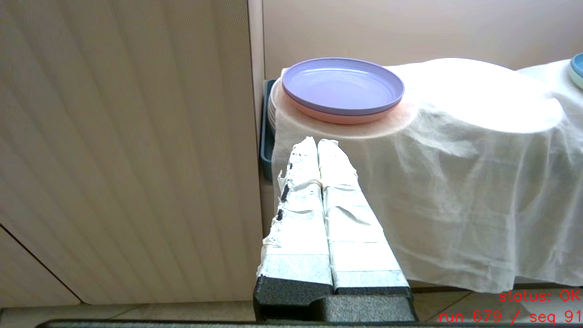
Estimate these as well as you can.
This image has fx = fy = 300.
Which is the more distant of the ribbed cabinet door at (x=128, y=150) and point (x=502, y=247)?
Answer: point (x=502, y=247)
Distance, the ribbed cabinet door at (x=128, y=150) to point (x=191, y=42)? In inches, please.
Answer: 6.8
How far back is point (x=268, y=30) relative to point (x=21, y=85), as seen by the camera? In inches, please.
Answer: 14.0
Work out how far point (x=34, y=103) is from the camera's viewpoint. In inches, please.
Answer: 12.9
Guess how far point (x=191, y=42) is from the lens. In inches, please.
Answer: 11.2
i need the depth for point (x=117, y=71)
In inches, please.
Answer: 11.9
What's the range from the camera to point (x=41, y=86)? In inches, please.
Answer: 12.4
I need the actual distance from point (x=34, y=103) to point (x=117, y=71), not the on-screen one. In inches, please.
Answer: 4.5
